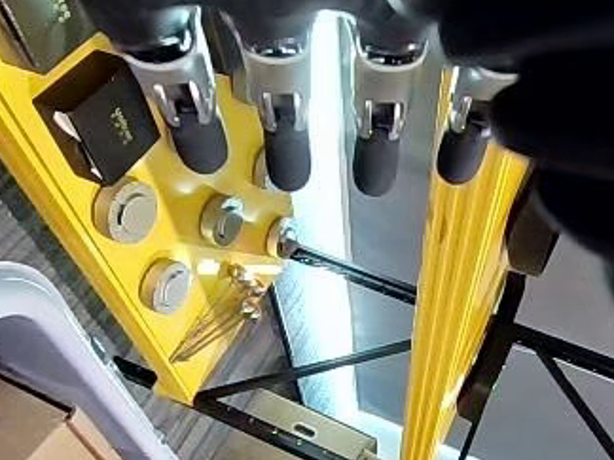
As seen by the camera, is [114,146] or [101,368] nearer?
[101,368]

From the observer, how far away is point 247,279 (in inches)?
45.03

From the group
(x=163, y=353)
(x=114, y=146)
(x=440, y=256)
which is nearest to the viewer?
(x=440, y=256)

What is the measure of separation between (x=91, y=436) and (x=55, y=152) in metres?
0.406

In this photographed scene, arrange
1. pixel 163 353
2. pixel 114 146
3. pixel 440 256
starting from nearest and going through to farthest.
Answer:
pixel 440 256 → pixel 114 146 → pixel 163 353

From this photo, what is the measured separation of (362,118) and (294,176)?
1.56 inches

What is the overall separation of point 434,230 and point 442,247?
0.017 meters

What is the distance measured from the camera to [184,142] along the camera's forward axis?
169 mm

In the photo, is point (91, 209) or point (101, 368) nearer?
point (101, 368)

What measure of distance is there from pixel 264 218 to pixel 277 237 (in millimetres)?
65

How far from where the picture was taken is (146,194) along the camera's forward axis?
805 mm

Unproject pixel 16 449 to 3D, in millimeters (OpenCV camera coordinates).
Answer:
(-159, 121, 322)

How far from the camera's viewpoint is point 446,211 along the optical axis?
14.82 inches

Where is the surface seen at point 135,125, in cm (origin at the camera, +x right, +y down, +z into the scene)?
(-19.5, -11.5, 71.5)

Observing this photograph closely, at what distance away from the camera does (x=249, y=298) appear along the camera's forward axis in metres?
1.173

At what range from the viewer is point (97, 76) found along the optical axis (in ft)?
2.209

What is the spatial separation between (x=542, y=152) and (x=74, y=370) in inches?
15.55

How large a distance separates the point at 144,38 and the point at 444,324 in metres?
0.404

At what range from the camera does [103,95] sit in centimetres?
66.7

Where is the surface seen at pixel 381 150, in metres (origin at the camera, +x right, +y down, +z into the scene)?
(0.023, -0.024, 0.184)

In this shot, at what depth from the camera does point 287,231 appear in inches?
46.98

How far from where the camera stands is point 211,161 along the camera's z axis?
0.177 metres

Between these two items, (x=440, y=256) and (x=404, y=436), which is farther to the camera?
(x=404, y=436)
